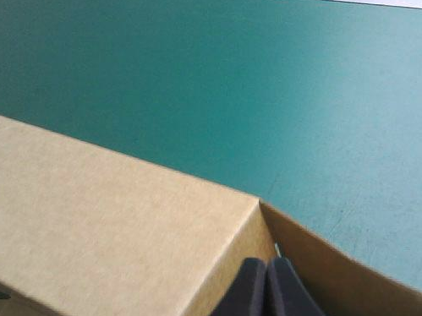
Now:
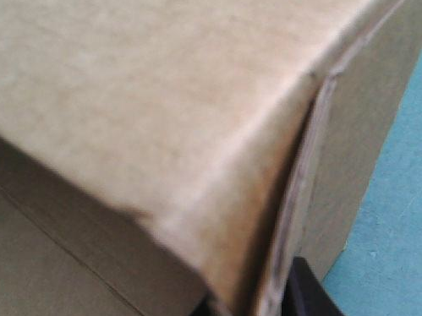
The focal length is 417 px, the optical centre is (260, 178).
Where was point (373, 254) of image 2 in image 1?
hidden
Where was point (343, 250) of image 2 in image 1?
hidden
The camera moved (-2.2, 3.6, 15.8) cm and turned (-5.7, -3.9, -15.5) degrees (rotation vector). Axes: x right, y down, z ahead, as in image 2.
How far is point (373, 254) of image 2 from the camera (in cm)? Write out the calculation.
In image 1: hidden, so can't triangulate
Depth by eye ≈ 23.7 cm
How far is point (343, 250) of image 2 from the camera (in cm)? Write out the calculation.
In image 1: hidden, so can't triangulate
Depth by eye ≈ 23.9 cm
